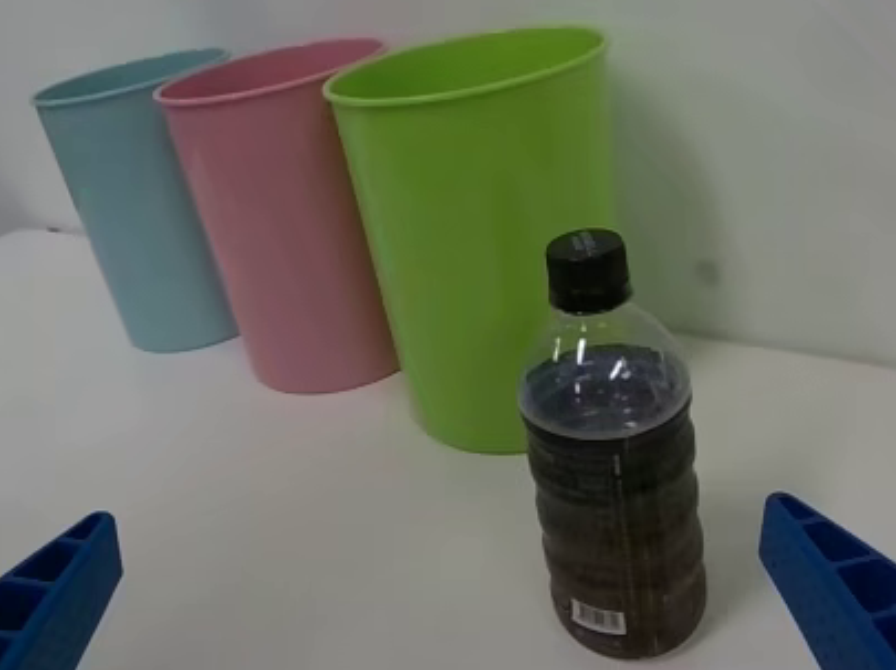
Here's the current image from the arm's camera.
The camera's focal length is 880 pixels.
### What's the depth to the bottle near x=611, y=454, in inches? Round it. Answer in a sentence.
From where the picture was taken, the bottle near x=611, y=454 is about 13in away.

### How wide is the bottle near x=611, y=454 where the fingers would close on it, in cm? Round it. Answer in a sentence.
The real width of the bottle near x=611, y=454 is roughly 7cm.

